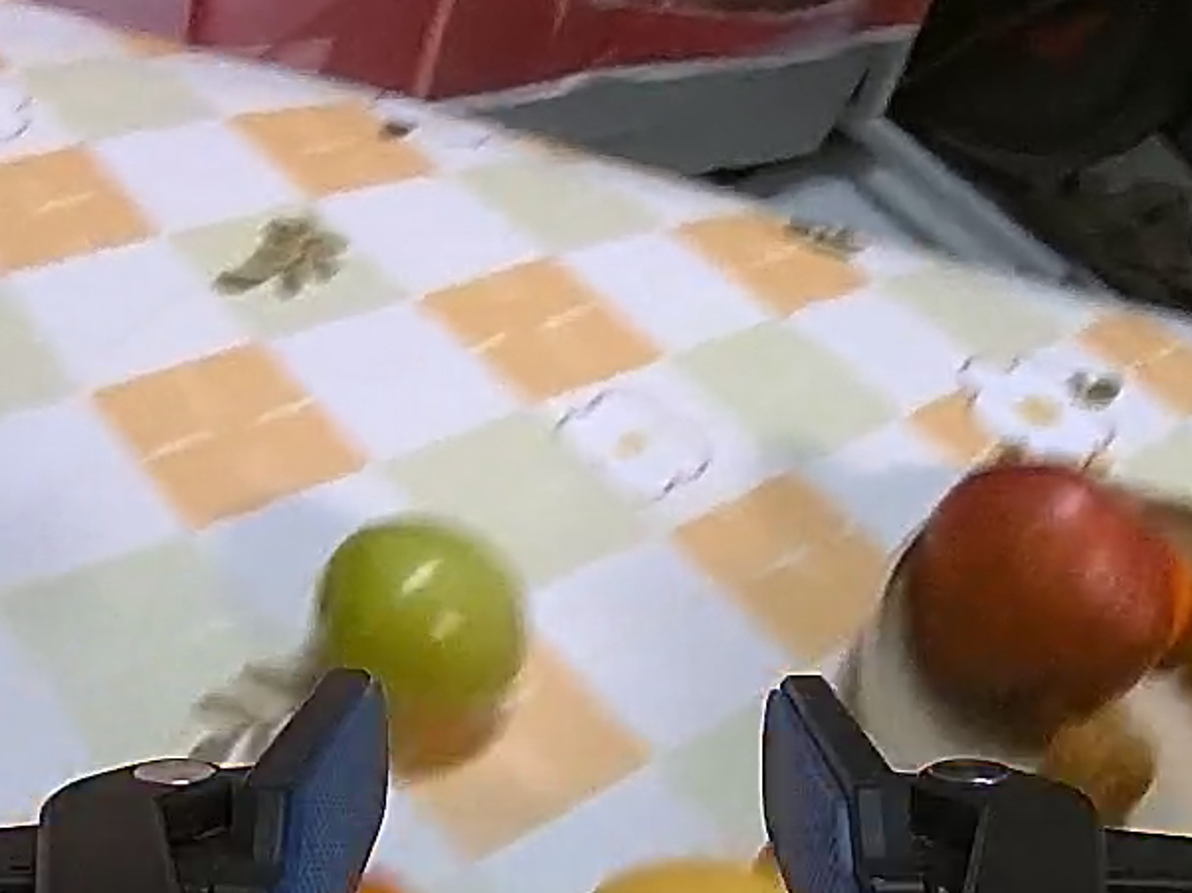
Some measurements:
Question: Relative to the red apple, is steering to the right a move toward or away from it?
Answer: Toward.

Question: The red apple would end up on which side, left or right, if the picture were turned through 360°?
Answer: Right.

